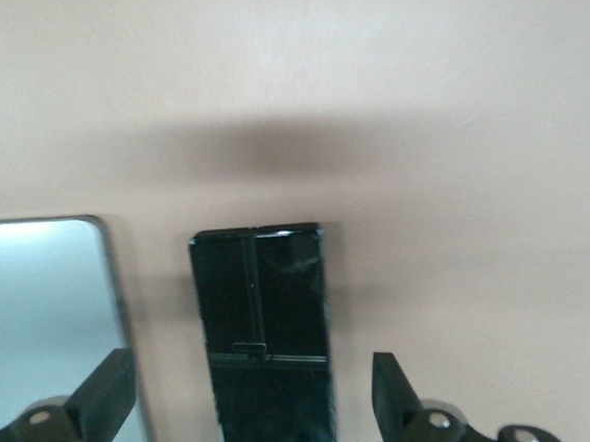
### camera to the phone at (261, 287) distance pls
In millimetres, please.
approx. 226 mm

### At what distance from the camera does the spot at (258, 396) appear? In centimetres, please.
approx. 24.7 cm

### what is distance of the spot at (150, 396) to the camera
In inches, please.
approx. 10.2 in

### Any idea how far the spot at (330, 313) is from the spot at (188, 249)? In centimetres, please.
approx. 9.0 cm

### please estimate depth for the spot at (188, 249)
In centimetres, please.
approx. 23.0 cm

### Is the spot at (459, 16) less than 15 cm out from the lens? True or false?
false

